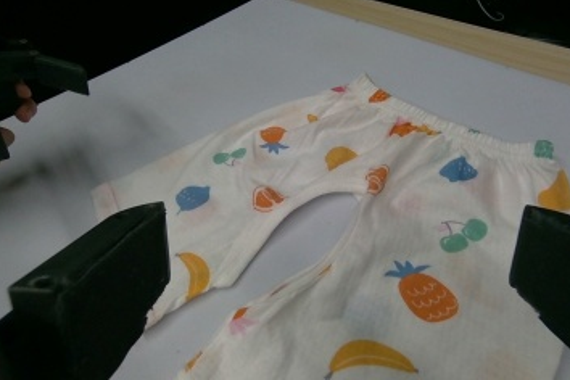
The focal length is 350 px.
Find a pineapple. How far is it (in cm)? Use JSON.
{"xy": [425, 292], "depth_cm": 20.5}
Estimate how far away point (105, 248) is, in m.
0.06
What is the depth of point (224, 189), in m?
0.29
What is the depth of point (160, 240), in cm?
7.9
